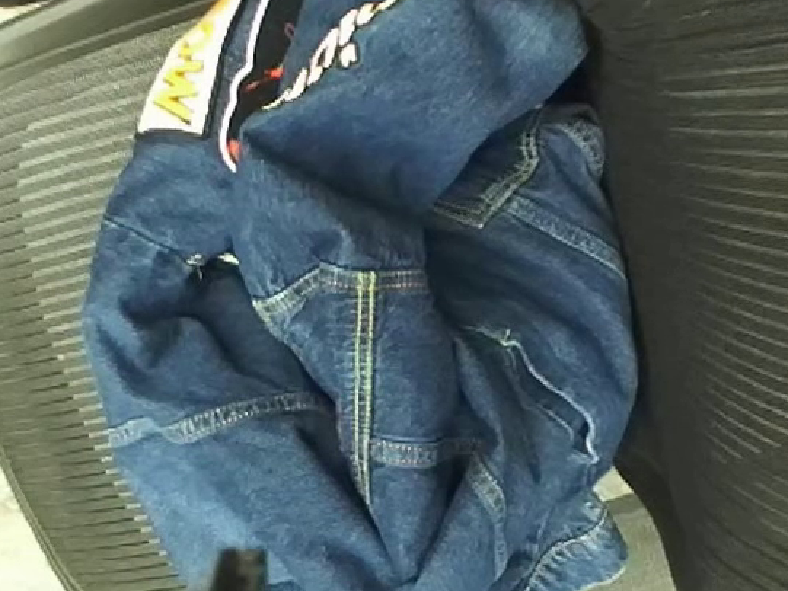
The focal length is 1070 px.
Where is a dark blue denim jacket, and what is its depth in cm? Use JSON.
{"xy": [357, 329], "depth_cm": 57.4}
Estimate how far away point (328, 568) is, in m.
0.622
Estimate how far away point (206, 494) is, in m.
0.636
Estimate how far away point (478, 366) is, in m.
0.617
